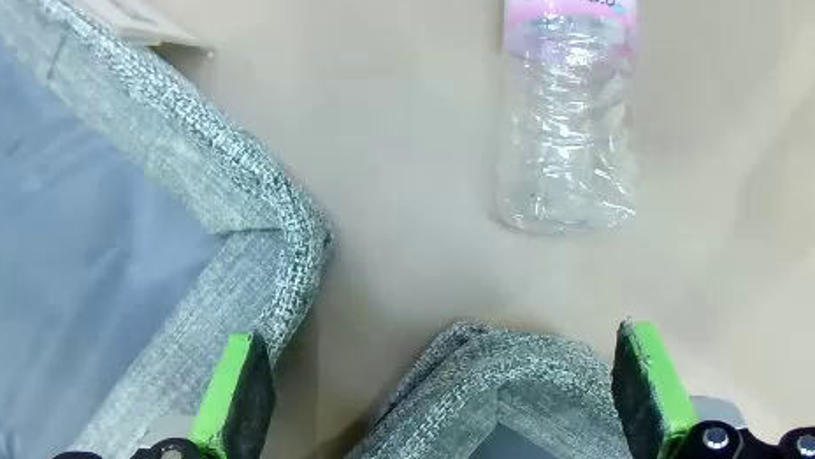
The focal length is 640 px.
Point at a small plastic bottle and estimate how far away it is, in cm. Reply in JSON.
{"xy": [568, 171], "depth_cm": 22.9}
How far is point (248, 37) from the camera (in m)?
0.27
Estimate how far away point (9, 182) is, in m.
0.23
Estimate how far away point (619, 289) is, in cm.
27.4
